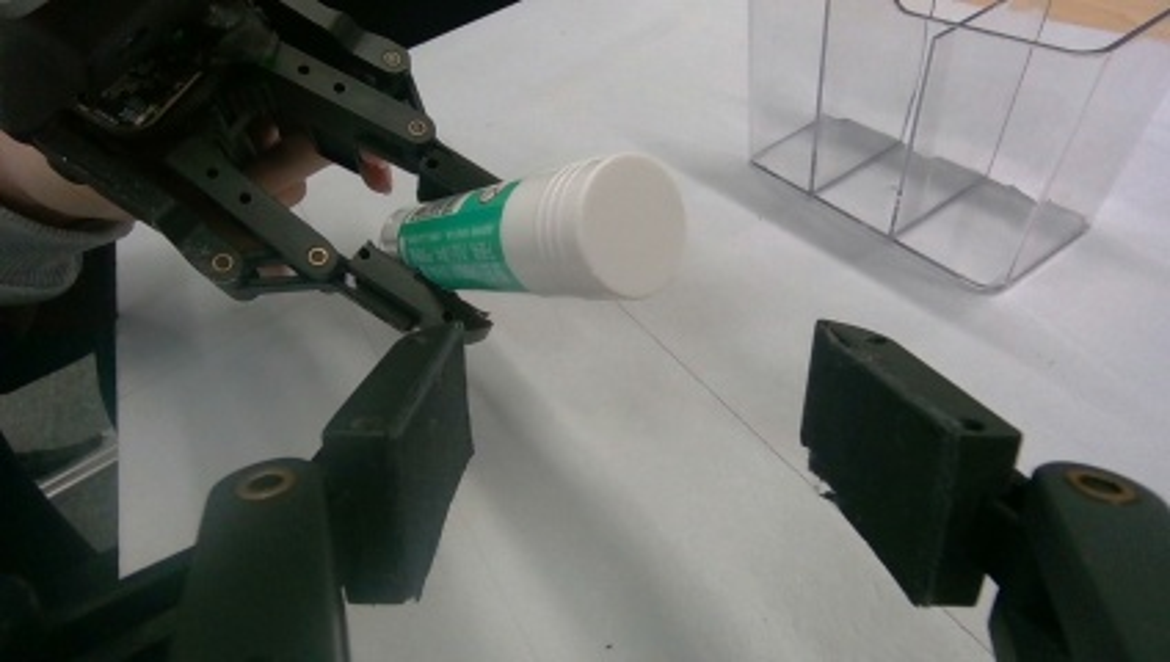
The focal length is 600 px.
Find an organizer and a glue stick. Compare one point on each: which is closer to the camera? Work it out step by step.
Organizer: at (953, 114), depth ≈ 18.8 cm
Glue stick: at (569, 230), depth ≈ 11.6 cm
Depths: 11.6 < 18.8
Closer: glue stick
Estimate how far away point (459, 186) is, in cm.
17.8
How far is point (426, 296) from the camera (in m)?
0.162
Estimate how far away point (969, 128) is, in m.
0.185
